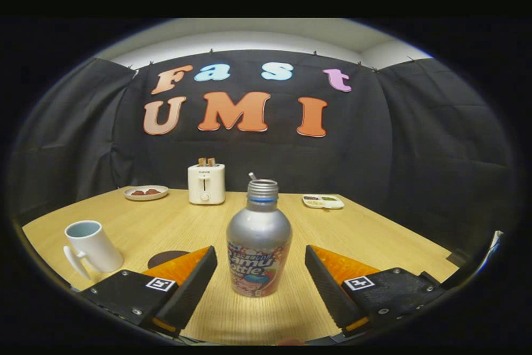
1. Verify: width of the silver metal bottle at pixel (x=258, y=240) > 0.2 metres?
No.
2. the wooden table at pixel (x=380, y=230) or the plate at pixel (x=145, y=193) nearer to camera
Looks like the wooden table.
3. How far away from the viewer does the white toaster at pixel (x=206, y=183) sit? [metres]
0.628 metres from the camera.
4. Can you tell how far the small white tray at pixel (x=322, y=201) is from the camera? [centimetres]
I'd estimate 68.2 centimetres.
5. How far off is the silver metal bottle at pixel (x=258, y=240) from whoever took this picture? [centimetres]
Roughly 16.4 centimetres.
